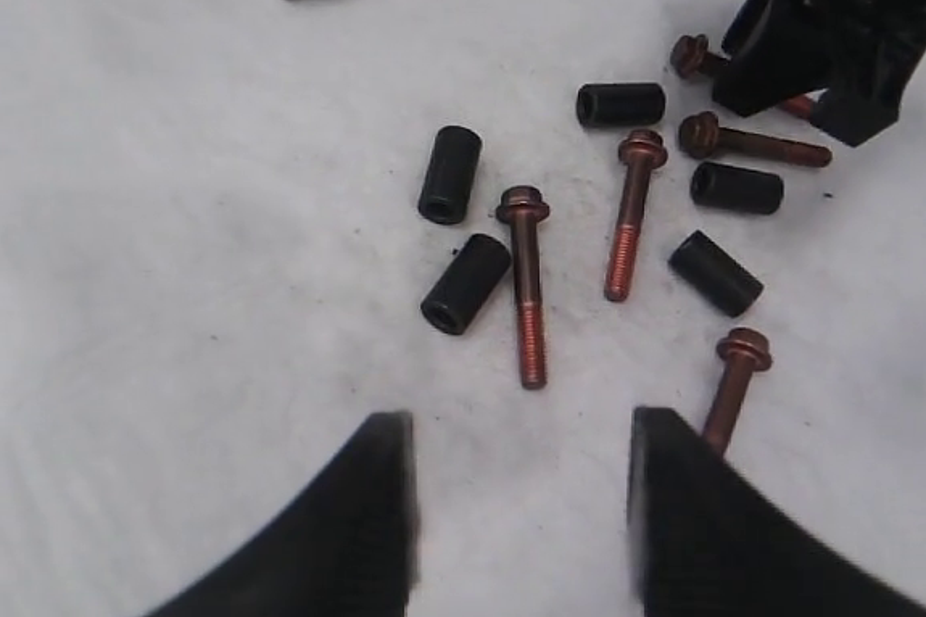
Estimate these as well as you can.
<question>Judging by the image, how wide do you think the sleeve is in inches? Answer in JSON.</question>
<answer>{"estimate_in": 0.7}</answer>
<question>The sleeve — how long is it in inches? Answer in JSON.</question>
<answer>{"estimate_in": 1.5}</answer>
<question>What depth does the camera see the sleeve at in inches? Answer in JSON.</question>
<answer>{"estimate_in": 10.4}</answer>
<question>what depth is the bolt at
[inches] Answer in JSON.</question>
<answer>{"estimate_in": 10.9}</answer>
